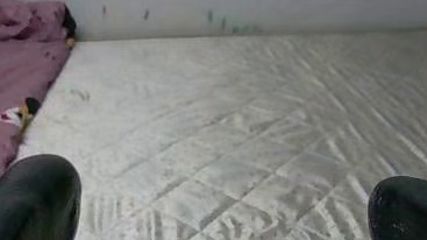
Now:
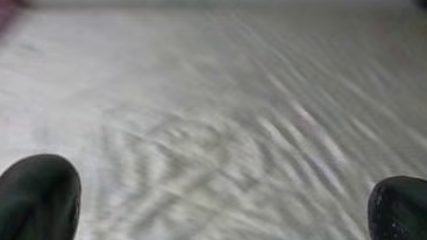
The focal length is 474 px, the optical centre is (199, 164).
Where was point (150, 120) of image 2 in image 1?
[207, 203]
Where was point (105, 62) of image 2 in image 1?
[159, 118]
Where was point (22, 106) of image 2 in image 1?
hidden
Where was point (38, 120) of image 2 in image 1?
[96, 202]
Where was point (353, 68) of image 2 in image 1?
[420, 124]
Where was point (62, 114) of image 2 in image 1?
[118, 194]
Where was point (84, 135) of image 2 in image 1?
[141, 224]
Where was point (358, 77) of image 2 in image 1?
out of view
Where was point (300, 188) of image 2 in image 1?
out of view
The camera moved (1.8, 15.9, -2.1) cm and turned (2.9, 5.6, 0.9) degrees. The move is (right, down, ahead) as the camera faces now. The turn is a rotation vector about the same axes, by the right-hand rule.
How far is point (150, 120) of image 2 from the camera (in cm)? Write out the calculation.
Same point in image 1: (207, 203)
Lens distortion: small
Without the rotation = (207, 203) rotated by (-2.9, -5.6, -0.9) degrees = (161, 228)
Shift in y = 228 - 120 = 108 px
Pixels from centre = 228 - 164 = 64 px
Depth = (focal length × move down - pixels from centre × move ahead) / shift = (474 × 15.9 - 64 × (-2.1)) / 108 = (7536.6 - (-134.4)) / 108 = 7671 / 108 = 71.0 cm
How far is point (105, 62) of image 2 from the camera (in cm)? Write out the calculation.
Same point in image 1: (159, 118)
Lens distortion: small
Without the rotation = (159, 118) rotated by (-2.9, -5.6, -0.9) degrees = (111, 143)
Shift in y = 143 - 62 = 81 px
Pixels from centre = 143 - 164 = -21 px
Depth = (focal length × move down - pixels from centre × move ahead) / shift = (474 × 15.9 - (-21) × (-2.1)) / 81 = (7536.6 - 44.1) / 81 = 7492.5 / 81 = 92.5 cm
